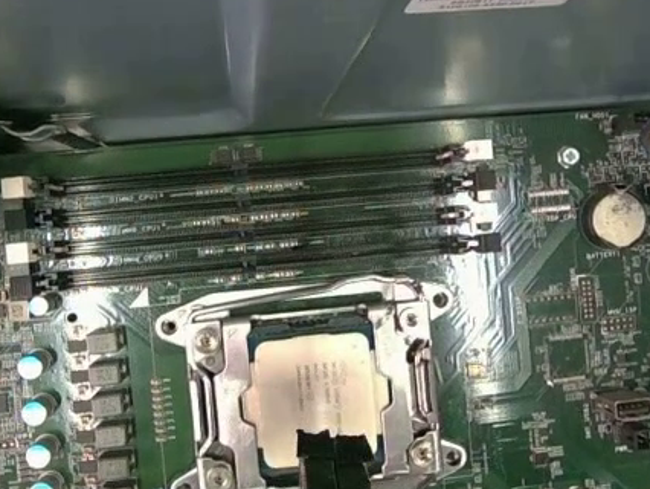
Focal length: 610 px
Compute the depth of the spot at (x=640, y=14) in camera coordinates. 0.124 m
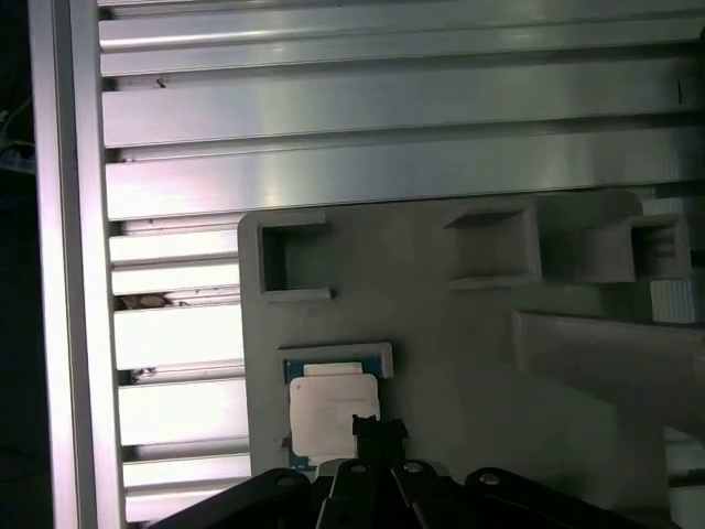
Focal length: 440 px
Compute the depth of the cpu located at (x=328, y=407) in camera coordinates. 0.210 m
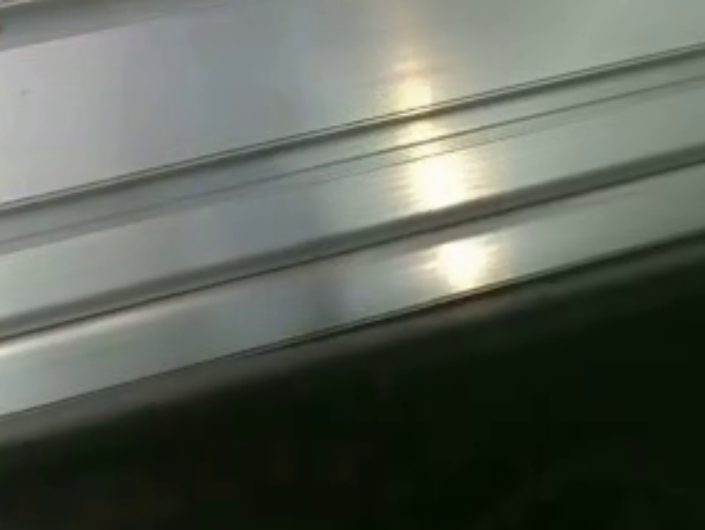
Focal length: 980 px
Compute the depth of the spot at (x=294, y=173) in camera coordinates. 0.210 m
